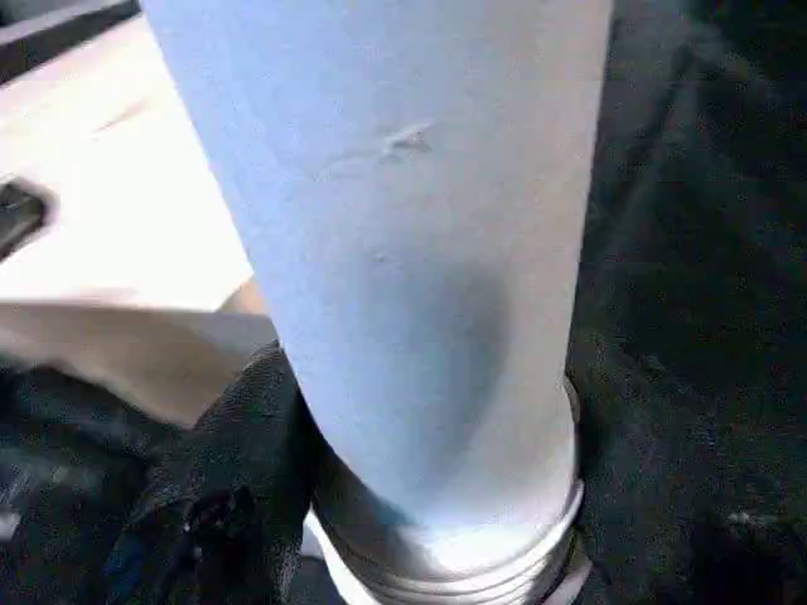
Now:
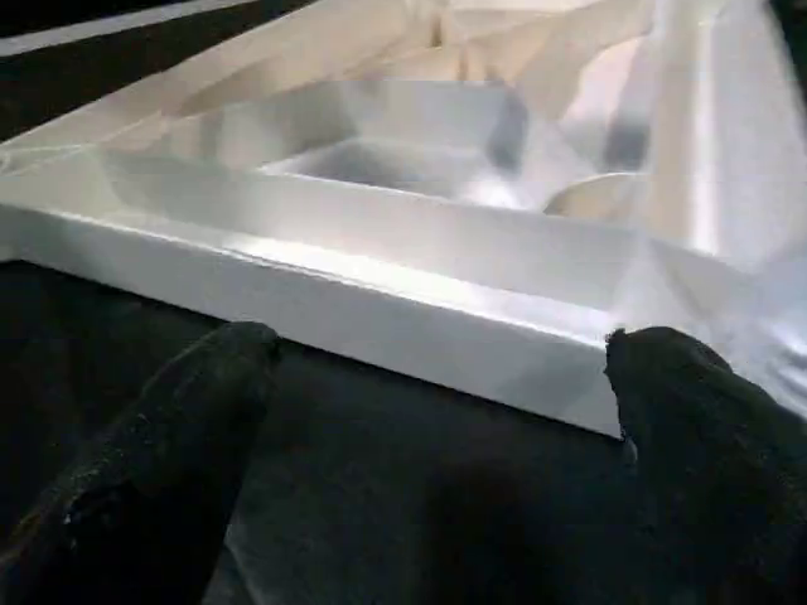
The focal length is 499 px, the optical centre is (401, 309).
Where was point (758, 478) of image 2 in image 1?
on the gripper
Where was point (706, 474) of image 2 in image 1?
on the gripper
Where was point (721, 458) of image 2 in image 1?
on the gripper
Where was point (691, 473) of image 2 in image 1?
on the gripper
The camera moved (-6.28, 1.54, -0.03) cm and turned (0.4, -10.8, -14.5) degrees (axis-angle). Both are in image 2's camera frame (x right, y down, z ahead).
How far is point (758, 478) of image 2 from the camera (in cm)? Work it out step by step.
Same point in image 1: it moves with the camera, so can't triangulate
Depth: about 6.2 cm
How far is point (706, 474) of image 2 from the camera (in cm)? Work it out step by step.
Same point in image 1: it moves with the camera, so can't triangulate
Depth: about 7.0 cm
